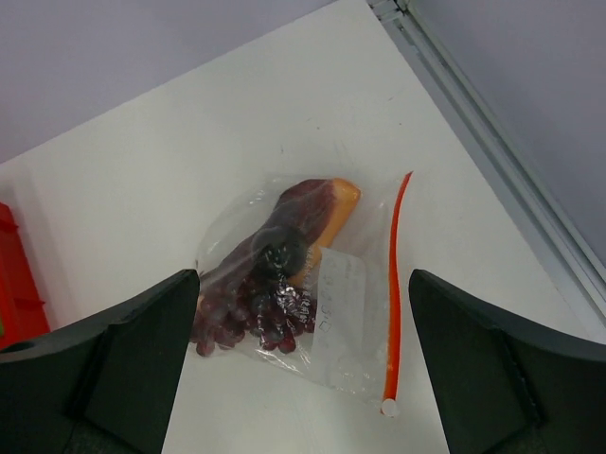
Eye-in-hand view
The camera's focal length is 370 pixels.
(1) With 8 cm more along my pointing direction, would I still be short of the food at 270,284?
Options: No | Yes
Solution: Yes
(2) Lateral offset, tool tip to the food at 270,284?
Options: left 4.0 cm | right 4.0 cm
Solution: left 4.0 cm
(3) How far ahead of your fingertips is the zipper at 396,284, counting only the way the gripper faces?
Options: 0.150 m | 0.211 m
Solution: 0.150 m
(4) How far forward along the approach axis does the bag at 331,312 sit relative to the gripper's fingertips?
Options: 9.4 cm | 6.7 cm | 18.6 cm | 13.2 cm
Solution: 13.2 cm
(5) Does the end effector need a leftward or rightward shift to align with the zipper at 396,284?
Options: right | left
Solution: right
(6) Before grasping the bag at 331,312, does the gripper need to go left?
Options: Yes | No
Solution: No
